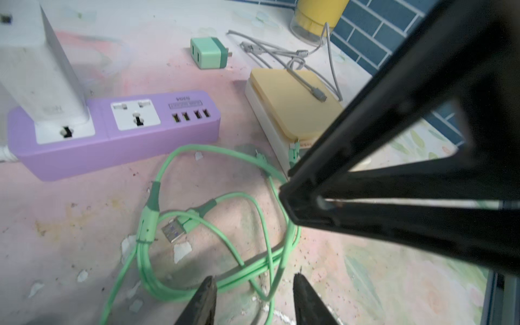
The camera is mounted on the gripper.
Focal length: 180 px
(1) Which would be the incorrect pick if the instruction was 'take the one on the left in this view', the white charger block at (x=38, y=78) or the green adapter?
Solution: The green adapter
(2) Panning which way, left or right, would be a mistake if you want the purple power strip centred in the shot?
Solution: Right
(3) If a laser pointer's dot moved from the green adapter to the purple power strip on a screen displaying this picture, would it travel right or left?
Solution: Left
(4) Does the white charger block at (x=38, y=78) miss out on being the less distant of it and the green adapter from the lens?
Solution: No
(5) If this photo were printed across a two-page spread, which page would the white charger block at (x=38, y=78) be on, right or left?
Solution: Left
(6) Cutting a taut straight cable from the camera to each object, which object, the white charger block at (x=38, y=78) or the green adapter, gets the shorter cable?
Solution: The white charger block
